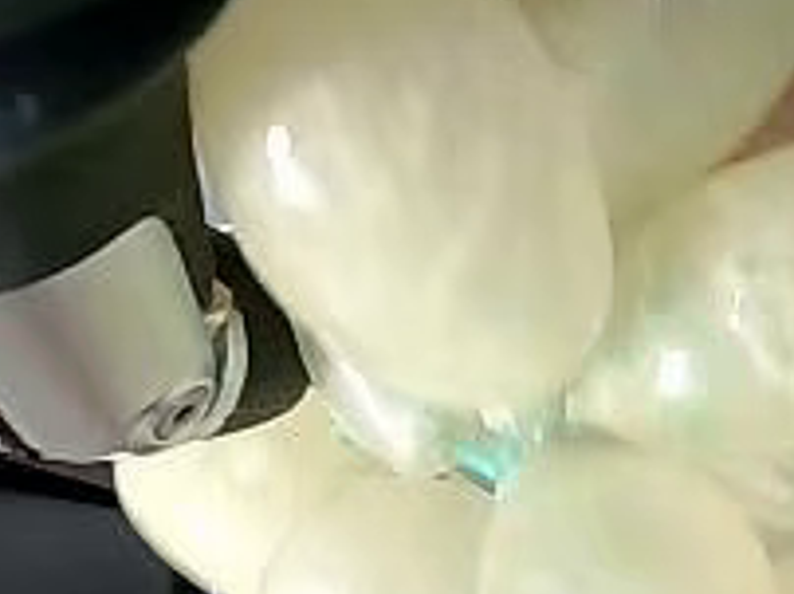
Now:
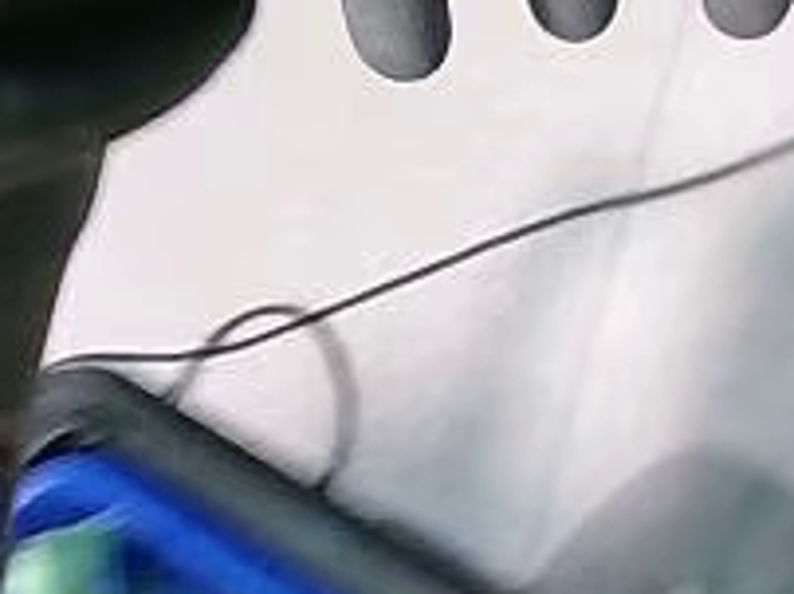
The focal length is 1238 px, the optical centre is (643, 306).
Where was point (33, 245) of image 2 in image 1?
on the gripper
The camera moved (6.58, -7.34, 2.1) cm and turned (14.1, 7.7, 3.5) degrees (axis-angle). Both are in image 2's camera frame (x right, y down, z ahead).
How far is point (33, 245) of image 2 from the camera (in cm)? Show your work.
Match in image 1: it moves with the camera, so can't triangulate
Depth by eye: about 6.0 cm
